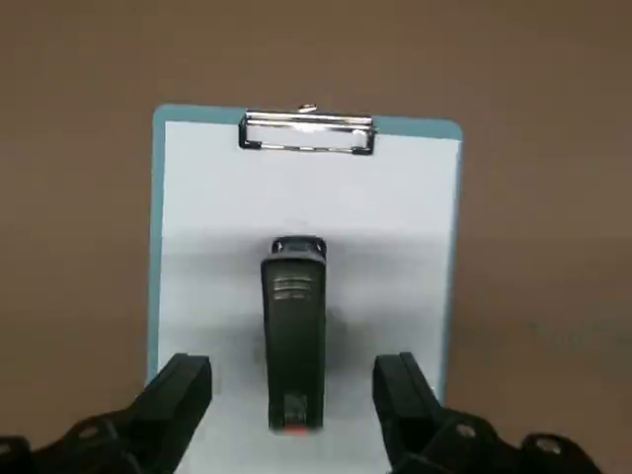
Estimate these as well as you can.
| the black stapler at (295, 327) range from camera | 8in |
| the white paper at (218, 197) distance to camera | 11in |
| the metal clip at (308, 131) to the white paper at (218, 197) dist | 3in |
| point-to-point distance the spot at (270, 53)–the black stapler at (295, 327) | 8in |
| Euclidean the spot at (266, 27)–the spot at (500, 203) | 8in |
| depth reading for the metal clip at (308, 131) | 11in |
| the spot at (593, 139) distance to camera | 11in |
